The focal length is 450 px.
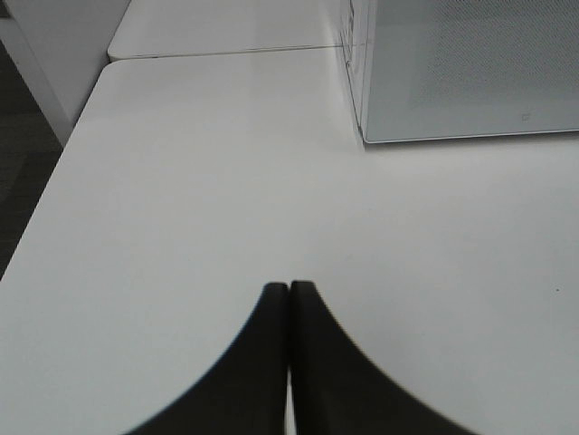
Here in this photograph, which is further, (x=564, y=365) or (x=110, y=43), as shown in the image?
(x=110, y=43)

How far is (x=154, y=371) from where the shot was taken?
37.2cm

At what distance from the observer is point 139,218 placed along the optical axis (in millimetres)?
490

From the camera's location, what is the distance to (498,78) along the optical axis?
0.470m

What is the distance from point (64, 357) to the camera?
385mm

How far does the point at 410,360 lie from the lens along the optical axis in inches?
14.37

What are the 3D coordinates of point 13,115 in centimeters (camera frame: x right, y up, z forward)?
(-128.9, 38.5, 211.5)

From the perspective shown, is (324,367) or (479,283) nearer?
(324,367)

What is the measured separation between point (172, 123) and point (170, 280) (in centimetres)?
25.2

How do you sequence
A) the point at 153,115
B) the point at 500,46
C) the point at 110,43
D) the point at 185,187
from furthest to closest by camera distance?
the point at 110,43, the point at 153,115, the point at 185,187, the point at 500,46

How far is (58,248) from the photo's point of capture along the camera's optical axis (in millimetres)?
468

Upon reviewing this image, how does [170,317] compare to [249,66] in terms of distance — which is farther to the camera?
[249,66]

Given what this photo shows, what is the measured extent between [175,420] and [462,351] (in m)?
0.358

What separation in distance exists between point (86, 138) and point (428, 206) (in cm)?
44.1

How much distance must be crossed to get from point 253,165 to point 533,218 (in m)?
0.306

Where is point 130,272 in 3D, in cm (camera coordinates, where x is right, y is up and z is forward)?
(-15.5, -7.3, 44.2)

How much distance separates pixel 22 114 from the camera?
2.115 m

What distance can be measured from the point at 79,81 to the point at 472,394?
24.83 inches

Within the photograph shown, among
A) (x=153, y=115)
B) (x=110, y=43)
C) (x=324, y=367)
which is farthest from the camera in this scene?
(x=110, y=43)

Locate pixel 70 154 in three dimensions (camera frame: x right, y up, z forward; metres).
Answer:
(-0.278, 0.055, 0.574)

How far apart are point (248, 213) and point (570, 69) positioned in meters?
0.365

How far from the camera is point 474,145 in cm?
53.3

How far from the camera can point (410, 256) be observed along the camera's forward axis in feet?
1.424
